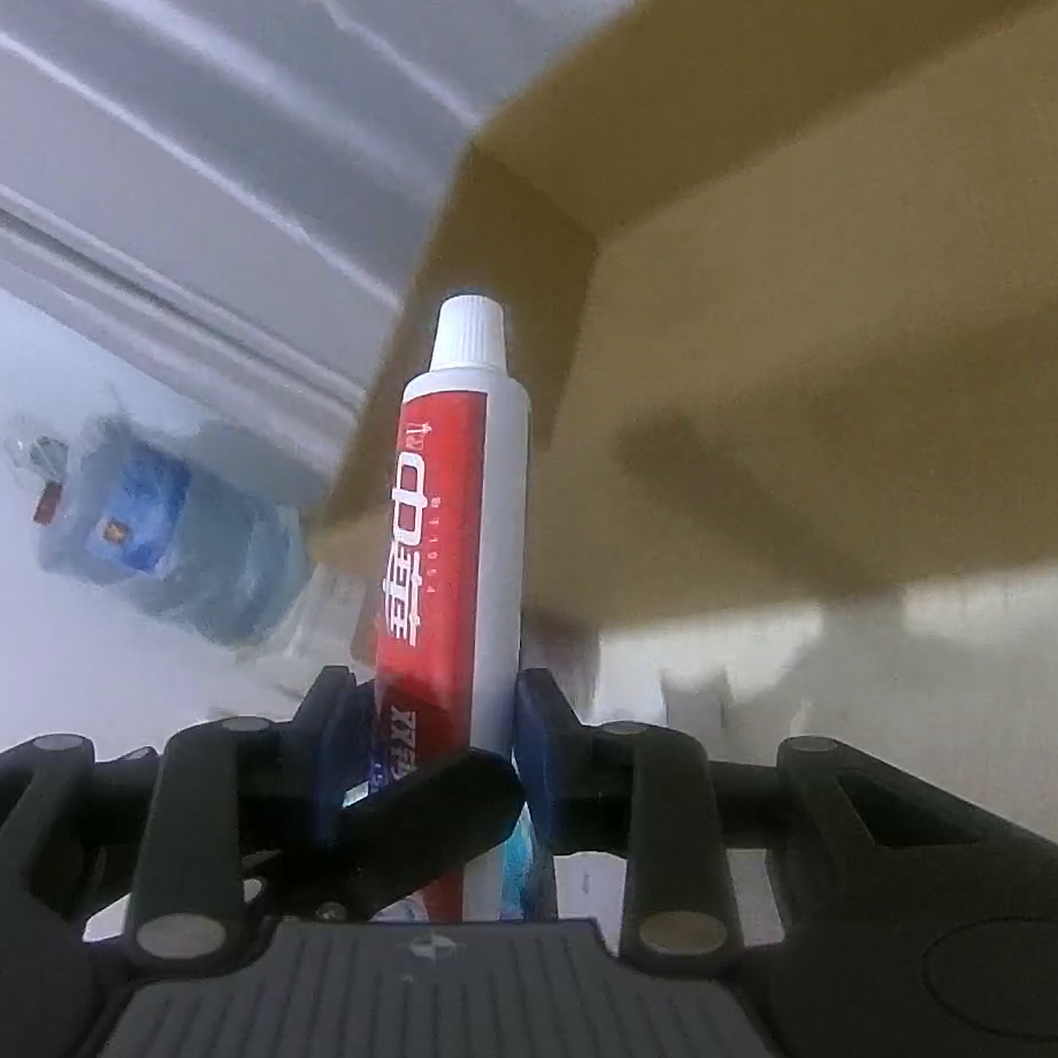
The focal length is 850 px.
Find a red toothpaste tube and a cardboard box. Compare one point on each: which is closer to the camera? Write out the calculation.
Red toothpaste tube: pixel (450, 623), depth ≈ 12.7 cm
Cardboard box: pixel (865, 260), depth ≈ 32.4 cm
Depths: 12.7 < 32.4
Answer: red toothpaste tube
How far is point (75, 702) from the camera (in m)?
1.314
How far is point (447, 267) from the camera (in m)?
0.462
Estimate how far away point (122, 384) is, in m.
1.393
